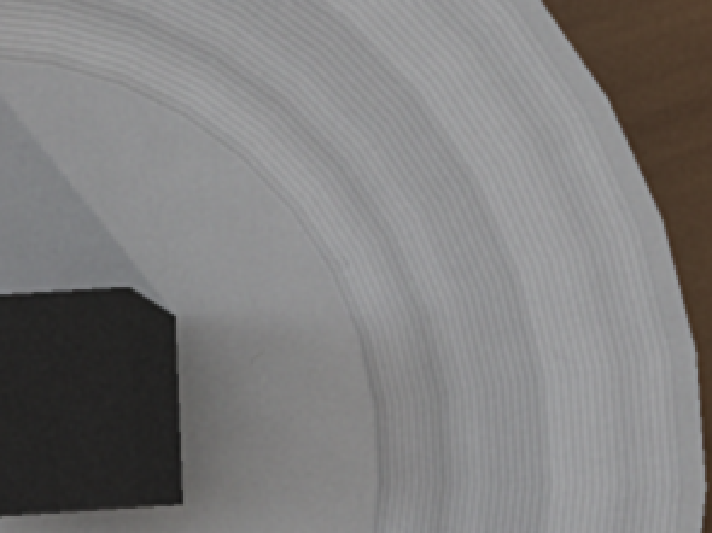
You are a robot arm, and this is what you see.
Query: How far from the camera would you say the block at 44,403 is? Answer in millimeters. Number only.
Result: 195
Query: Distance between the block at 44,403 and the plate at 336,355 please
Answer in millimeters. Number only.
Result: 45
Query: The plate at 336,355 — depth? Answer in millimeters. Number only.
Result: 221
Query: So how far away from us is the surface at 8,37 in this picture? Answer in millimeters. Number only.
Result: 232
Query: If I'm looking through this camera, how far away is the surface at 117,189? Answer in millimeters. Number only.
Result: 228
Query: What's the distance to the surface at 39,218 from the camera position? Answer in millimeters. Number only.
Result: 229
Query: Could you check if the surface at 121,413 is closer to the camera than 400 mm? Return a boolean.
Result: true
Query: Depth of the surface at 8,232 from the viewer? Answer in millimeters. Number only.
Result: 229
